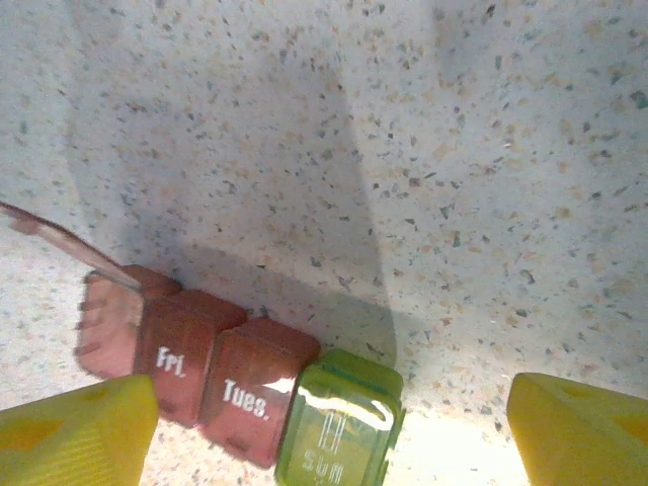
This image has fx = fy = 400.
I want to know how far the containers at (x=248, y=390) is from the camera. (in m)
about 0.12 m
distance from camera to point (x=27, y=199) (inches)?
about 7 in
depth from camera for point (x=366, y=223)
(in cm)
about 13 cm
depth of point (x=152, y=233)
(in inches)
about 6 in
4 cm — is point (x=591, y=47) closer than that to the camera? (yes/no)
no
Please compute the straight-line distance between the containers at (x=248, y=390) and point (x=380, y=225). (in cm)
about 6 cm
